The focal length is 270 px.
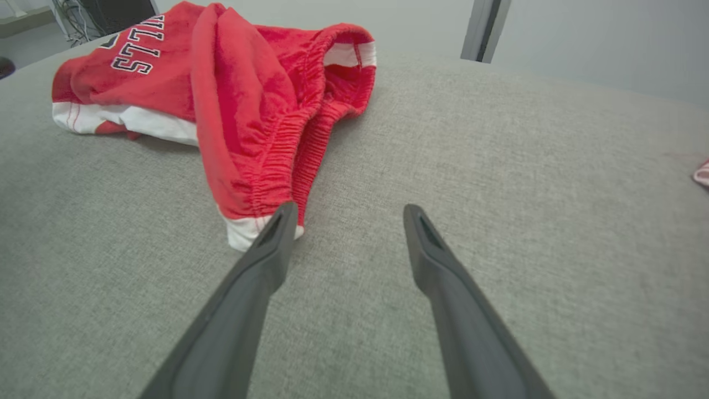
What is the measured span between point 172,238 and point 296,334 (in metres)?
0.09

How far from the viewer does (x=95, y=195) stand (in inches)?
6.41

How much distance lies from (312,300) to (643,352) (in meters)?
0.14

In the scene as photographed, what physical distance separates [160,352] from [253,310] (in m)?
0.08

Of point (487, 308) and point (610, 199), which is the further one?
point (610, 199)

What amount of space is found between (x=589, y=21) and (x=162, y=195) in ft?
2.24

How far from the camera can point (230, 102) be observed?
138 mm

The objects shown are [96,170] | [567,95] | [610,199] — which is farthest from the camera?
[567,95]

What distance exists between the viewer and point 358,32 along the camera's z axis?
0.649ft

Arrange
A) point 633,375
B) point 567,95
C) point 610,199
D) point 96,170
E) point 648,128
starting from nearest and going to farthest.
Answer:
1. point 633,375
2. point 610,199
3. point 96,170
4. point 648,128
5. point 567,95

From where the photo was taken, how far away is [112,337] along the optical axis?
11.2 cm

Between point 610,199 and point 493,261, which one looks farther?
point 610,199

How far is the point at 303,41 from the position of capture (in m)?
0.21

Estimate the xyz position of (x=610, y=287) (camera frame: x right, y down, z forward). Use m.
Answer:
(0.117, 0.042, 0.118)

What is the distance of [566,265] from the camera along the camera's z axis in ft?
0.41

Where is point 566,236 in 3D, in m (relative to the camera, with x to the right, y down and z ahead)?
(0.110, 0.021, 0.136)

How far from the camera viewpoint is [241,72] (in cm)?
14.5

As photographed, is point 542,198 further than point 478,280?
Yes

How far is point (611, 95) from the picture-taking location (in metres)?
0.26

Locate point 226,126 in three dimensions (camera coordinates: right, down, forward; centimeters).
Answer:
(-6.1, -3.4, 13.2)

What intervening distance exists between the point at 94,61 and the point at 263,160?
17.0cm

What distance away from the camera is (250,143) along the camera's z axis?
0.422 ft

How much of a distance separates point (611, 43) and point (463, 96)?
0.47m
